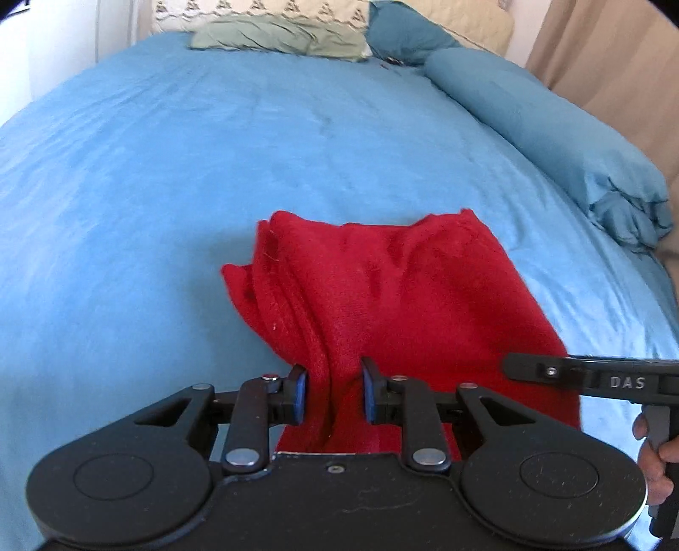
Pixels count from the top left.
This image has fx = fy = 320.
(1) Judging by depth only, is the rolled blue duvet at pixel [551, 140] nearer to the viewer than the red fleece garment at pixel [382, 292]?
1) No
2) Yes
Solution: 1)
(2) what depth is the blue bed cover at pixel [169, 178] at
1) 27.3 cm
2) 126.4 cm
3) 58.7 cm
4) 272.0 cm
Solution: 1)
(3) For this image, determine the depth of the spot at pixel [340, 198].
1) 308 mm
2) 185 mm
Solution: 1)
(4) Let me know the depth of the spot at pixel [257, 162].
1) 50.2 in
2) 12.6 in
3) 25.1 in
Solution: 2)
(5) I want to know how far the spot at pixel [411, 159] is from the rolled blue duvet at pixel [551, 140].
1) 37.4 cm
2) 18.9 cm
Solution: 1)
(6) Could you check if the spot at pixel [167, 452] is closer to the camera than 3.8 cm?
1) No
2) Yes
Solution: 1)
